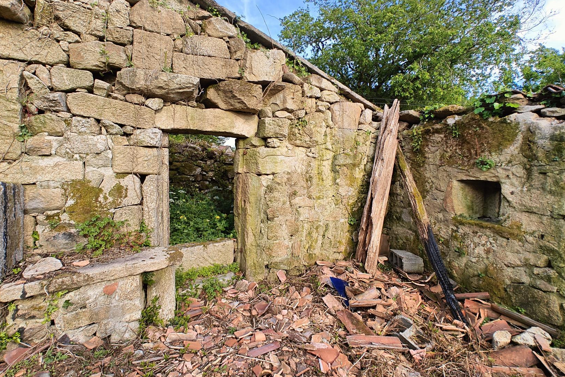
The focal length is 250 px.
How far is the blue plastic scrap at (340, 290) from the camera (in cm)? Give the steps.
Endpoints: (329, 276), (349, 304)
Real span ≈ 45.1 cm
Span in pixels = √((349 − 329)² + (304 − 276)²) = 34 px
Depth = focal length × real span ÷ span in pixels = 250 × 45.1 ÷ 34 = 331.6 cm
